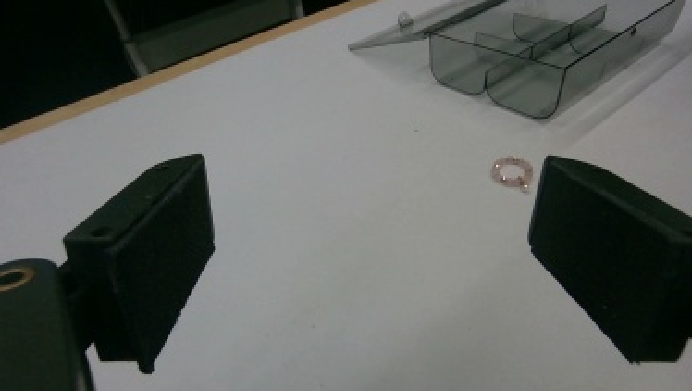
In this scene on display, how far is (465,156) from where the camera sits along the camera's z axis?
0.940 ft

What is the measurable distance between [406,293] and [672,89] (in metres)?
0.281

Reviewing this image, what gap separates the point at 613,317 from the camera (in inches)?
3.15

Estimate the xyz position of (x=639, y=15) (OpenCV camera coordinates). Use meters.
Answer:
(0.272, -0.167, 0.372)

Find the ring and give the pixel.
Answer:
(511, 171)

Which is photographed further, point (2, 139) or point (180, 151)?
point (2, 139)

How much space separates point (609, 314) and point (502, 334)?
0.366ft

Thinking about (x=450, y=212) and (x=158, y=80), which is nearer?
(x=450, y=212)

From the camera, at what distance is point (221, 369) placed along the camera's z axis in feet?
0.623

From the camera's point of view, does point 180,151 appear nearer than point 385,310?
No

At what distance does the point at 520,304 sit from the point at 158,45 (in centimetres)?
161.0

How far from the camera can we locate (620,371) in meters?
0.164

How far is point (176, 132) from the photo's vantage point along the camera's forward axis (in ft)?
1.234

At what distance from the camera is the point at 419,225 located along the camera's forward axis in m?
0.242

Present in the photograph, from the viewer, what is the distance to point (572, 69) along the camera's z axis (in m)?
0.275

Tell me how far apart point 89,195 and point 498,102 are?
0.339 metres

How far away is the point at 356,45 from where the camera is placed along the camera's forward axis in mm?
469

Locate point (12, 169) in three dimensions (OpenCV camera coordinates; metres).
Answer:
(-0.312, -0.024, 0.370)
